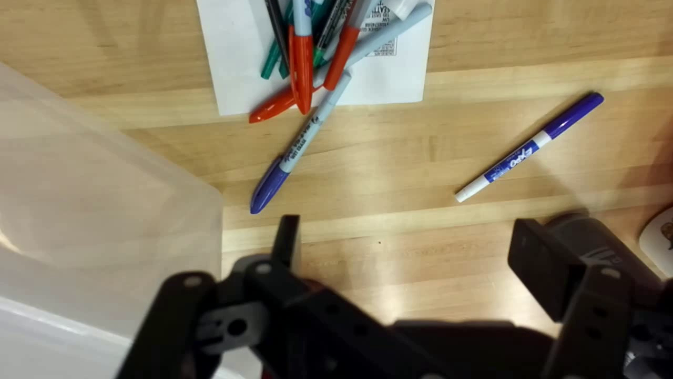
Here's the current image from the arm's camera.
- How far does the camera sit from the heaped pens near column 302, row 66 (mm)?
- ~245 millimeters
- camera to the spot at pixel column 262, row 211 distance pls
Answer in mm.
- ~345 millimeters
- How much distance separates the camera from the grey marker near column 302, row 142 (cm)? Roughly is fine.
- ~29 centimeters
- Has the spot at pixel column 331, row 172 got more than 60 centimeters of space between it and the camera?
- No
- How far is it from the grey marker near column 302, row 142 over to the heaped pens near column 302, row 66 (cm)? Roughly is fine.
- ~6 centimeters
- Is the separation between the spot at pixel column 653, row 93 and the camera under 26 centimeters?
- No
